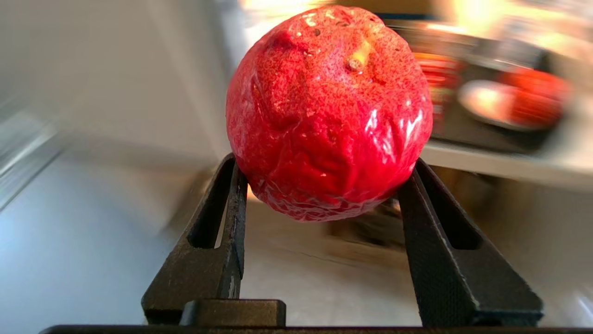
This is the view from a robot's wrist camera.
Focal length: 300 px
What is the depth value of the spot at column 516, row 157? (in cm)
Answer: 42.4 centimeters
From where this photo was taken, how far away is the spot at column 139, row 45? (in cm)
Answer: 31.9 centimeters
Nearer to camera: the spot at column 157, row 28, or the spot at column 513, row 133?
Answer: The spot at column 157, row 28
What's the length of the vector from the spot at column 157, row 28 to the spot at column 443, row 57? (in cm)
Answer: 49.0 centimeters
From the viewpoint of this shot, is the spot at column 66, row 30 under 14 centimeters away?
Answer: No
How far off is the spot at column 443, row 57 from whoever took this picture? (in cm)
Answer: 55.1 centimeters
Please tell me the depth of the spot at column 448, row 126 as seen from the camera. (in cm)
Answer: 47.7 centimeters
